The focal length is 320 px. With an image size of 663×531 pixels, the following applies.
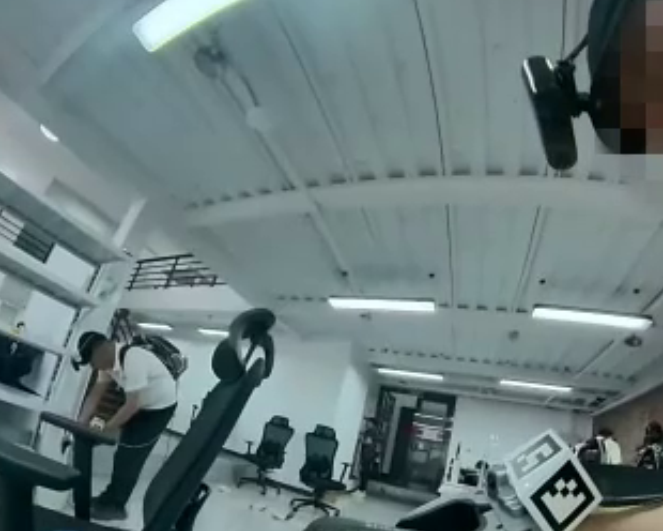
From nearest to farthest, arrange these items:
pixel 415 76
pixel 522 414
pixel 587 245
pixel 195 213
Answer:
pixel 415 76 → pixel 587 245 → pixel 195 213 → pixel 522 414

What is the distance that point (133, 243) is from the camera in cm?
289.3

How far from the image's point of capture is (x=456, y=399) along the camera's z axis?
4887mm

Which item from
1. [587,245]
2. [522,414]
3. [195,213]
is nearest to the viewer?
[587,245]

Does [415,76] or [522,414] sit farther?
[522,414]

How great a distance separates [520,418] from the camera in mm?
4524

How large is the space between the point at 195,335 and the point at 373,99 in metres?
4.743

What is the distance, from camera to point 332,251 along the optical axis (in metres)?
3.633

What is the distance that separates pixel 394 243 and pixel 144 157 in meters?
2.518

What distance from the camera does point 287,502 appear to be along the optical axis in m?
3.366

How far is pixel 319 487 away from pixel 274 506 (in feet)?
2.104

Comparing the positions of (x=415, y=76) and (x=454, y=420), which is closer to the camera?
(x=415, y=76)

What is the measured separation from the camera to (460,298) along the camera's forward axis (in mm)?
3831

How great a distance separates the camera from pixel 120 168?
2847mm

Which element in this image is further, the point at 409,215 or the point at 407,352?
the point at 407,352

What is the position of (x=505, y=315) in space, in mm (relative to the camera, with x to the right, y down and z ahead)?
(2145, 521, 3716)

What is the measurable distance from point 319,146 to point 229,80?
0.784m

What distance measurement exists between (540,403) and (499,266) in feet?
10.561

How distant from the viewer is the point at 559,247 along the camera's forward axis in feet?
8.738

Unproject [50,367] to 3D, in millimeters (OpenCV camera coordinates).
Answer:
(-4480, 1279, 3998)

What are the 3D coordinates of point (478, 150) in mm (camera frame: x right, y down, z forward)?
(985, -825, 2205)

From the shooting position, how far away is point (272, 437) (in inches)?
166.73

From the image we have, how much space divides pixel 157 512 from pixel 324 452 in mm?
3858
